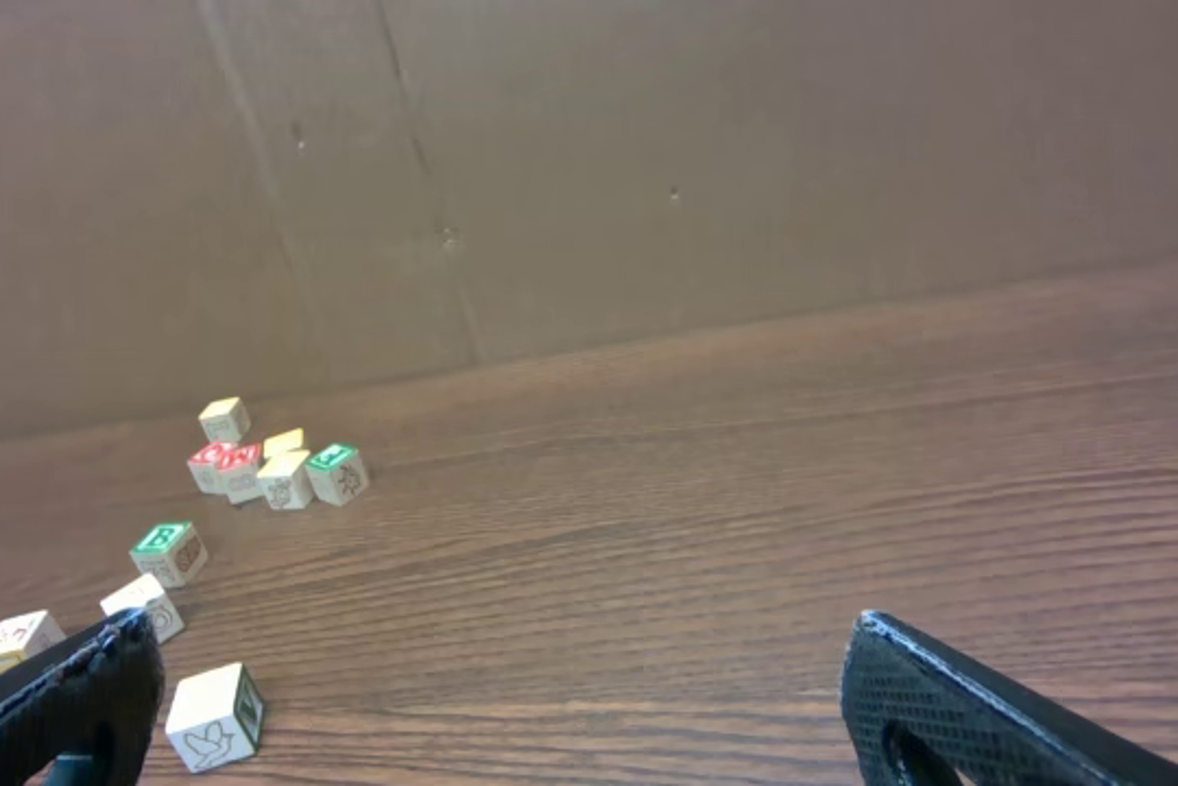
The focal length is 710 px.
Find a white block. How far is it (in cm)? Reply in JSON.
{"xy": [214, 715], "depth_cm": 30.6}
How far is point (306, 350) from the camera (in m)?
0.677
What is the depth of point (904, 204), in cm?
52.7
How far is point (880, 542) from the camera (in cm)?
33.9
